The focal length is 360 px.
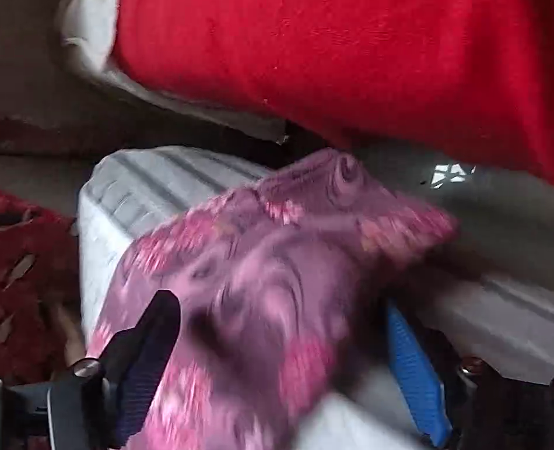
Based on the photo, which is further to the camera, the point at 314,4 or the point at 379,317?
the point at 379,317

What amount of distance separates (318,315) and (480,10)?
3.76 inches

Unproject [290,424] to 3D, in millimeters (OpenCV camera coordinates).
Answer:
(4, 62, 100)

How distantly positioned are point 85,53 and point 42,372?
1.201 ft

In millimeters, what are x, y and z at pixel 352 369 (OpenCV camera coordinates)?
(24, 47, 108)

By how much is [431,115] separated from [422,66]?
0.59 inches

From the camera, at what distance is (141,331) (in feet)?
0.306

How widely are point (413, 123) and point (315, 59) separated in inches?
1.46

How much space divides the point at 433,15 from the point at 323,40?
0.038m

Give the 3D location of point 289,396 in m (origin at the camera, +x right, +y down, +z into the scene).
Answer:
(0.004, 0.054, 0.103)

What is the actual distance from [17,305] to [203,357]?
300 mm

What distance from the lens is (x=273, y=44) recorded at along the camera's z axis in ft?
0.377

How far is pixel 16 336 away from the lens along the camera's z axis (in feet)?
0.996

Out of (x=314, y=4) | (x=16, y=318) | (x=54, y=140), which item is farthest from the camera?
(x=54, y=140)

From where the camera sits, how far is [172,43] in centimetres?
16.5

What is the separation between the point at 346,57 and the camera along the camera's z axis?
96 millimetres

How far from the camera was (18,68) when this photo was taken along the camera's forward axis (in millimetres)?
389

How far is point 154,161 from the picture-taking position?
24.4cm

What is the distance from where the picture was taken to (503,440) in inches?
1.94

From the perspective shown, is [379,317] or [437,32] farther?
[379,317]

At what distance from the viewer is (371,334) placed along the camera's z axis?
11.5 cm

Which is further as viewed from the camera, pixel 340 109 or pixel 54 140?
pixel 54 140

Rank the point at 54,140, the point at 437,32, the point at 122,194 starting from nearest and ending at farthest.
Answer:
the point at 437,32 → the point at 122,194 → the point at 54,140
